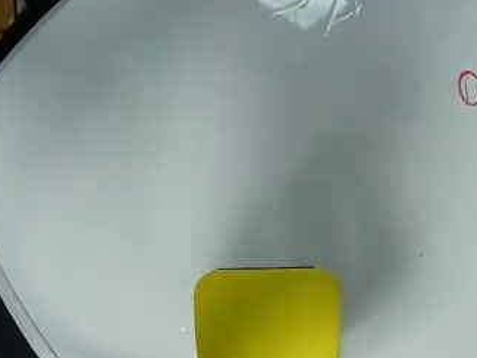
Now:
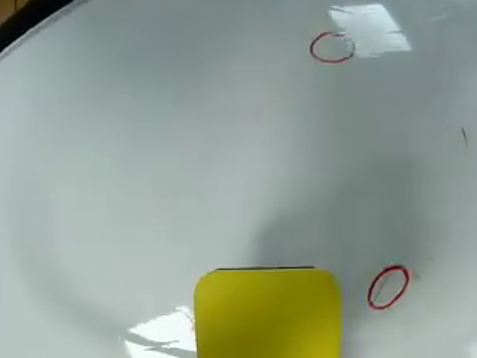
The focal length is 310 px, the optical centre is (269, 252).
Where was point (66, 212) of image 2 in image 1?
[156, 113]
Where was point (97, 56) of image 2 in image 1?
[134, 1]
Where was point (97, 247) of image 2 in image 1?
[207, 126]
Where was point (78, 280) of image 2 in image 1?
[193, 169]
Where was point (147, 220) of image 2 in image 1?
[254, 84]
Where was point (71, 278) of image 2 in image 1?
[182, 171]
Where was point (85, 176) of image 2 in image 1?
[168, 77]
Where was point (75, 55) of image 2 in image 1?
[107, 10]
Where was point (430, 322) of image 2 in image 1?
out of view
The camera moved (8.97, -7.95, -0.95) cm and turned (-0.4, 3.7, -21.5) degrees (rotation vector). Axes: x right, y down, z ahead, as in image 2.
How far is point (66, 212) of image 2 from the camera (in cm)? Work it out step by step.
Match in image 1: (156, 113)
Lens distortion: too large to triangulate
Depth by eye: about 17.0 cm
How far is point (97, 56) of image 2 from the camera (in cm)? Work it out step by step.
Match in image 1: (134, 1)
Lens distortion: too large to triangulate
Depth by eye: about 16.8 cm
